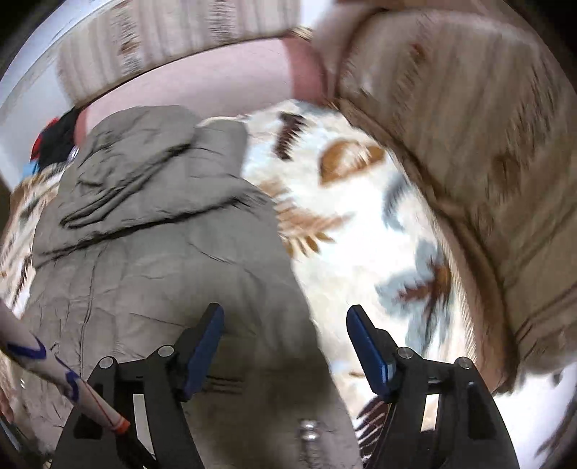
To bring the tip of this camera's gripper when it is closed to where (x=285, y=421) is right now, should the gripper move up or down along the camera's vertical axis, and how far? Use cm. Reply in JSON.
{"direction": "down", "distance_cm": 10.4}

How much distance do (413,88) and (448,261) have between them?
12.04 inches

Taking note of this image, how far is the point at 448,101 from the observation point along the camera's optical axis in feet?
0.695

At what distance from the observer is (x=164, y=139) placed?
10.35 inches

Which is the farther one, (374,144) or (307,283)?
(374,144)

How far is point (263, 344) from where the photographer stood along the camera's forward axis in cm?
17.5

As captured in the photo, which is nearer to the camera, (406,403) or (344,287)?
(406,403)

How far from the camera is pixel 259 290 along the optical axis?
0.200 meters

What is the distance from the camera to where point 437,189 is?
30.0cm

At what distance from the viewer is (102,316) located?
19.6 centimetres

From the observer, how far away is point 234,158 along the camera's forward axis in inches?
11.68

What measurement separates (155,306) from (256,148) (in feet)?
1.087

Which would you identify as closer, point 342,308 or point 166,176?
point 342,308

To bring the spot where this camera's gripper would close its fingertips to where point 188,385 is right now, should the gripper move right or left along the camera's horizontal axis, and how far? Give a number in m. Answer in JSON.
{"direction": "left", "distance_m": 0.034}

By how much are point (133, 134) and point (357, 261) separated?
40.8 centimetres

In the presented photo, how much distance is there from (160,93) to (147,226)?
1.399ft

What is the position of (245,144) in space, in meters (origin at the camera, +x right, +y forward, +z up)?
(-0.066, 0.333, 0.172)

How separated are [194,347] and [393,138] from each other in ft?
1.574

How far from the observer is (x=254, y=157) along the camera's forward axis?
0.380 metres

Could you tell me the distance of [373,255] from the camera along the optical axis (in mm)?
263

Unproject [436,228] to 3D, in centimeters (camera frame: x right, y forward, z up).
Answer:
(22.9, 27.9, 3.1)

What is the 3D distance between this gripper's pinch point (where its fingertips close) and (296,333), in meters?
0.057

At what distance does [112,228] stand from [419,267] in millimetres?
421

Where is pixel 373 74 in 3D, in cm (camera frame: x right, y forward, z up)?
(19.7, 35.2, 38.8)

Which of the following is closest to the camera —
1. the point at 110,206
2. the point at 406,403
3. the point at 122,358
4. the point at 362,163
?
the point at 406,403

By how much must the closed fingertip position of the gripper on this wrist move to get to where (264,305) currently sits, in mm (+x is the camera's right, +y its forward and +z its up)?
(-20, 62, -13)

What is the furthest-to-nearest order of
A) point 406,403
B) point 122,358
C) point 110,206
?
point 110,206
point 122,358
point 406,403
